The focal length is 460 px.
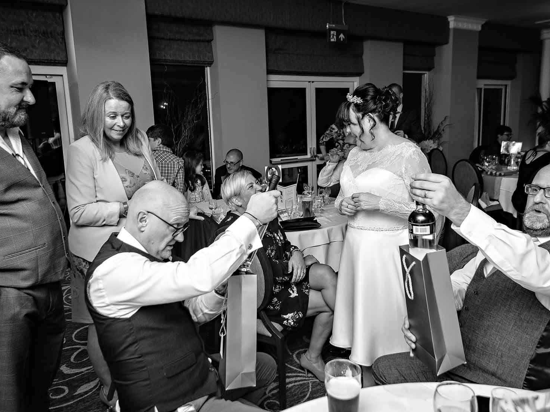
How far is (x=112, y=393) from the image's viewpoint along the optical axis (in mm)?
1865

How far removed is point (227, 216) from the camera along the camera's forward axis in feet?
8.07

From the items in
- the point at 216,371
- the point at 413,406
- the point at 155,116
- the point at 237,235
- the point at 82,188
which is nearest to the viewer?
the point at 413,406

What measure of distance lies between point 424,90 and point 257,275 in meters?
7.13

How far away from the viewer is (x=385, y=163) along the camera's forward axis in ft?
7.99

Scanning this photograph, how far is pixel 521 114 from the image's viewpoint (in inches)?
379

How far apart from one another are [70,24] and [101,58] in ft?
1.30

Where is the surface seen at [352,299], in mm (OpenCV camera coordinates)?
(449, 537, 2613)

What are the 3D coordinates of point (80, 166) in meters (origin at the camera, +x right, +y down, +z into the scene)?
(-0.96, -0.19, 2.28)

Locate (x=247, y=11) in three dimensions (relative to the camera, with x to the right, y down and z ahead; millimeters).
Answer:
(-331, -2382, 5579)

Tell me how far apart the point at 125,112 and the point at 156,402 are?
4.85 feet

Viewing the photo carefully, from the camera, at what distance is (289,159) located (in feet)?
22.0

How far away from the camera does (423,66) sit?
7.95 meters

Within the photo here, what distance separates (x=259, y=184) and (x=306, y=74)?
485 centimetres

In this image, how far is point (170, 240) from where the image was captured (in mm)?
1485

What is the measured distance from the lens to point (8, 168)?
168 cm

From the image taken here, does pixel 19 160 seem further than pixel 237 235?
Yes

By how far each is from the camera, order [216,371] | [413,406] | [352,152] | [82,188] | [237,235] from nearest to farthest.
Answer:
[413,406]
[237,235]
[216,371]
[82,188]
[352,152]

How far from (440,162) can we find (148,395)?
5.76m

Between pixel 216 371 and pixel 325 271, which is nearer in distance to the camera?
pixel 216 371

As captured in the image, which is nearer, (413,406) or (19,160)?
(413,406)

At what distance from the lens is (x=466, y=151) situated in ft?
27.7

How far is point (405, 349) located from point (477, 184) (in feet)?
9.69
